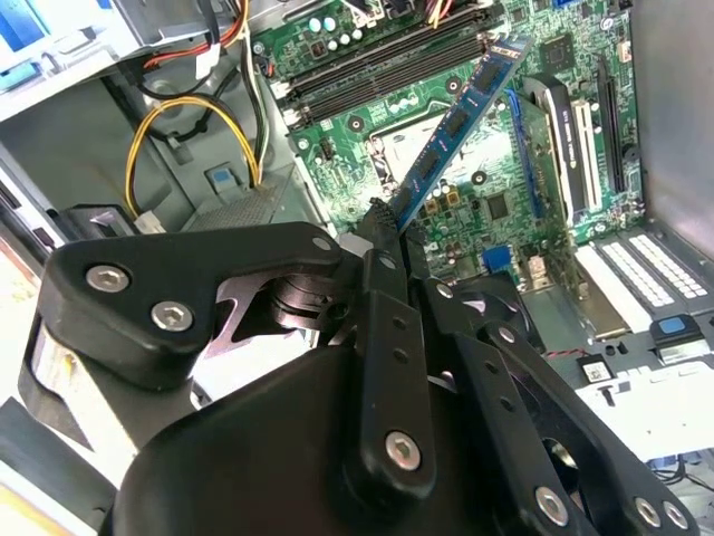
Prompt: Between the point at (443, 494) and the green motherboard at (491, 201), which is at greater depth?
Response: green motherboard at (491, 201)

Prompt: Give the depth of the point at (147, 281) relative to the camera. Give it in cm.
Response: 7.8

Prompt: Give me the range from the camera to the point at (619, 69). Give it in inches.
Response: 11.9

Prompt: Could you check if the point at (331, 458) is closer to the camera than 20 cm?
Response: yes

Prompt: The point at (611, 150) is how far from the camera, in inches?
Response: 12.7

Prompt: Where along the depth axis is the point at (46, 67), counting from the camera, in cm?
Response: 17.8

